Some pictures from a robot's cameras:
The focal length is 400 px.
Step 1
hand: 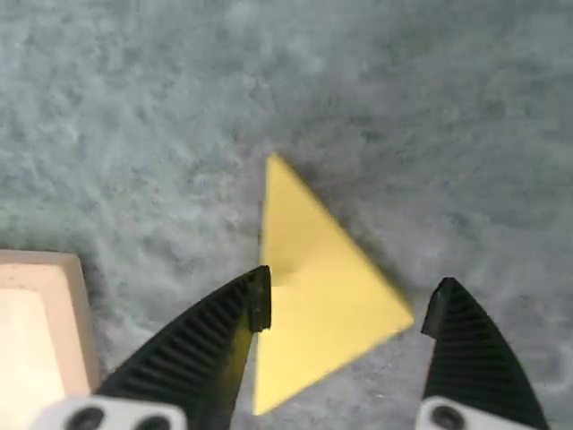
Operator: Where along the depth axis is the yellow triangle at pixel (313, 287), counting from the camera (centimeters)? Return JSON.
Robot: {"estimate_cm": 13.3}
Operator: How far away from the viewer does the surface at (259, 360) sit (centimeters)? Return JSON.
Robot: {"estimate_cm": 14.4}
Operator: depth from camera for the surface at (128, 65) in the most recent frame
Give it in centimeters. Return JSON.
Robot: {"estimate_cm": 11.6}
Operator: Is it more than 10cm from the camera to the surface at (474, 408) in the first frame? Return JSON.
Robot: {"estimate": false}
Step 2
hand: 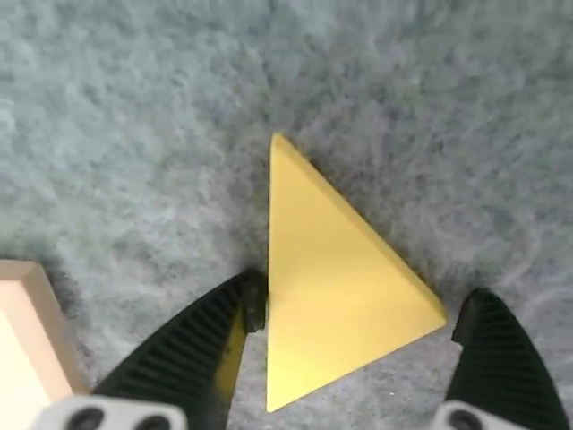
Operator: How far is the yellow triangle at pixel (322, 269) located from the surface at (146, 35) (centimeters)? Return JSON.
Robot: {"estimate_cm": 6.8}
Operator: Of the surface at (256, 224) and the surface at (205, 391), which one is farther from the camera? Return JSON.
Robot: {"estimate": "surface at (256, 224)"}
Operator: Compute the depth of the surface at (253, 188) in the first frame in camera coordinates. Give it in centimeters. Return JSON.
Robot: {"estimate_cm": 12.6}
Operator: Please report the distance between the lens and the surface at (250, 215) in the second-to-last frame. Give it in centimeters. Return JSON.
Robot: {"estimate_cm": 12.9}
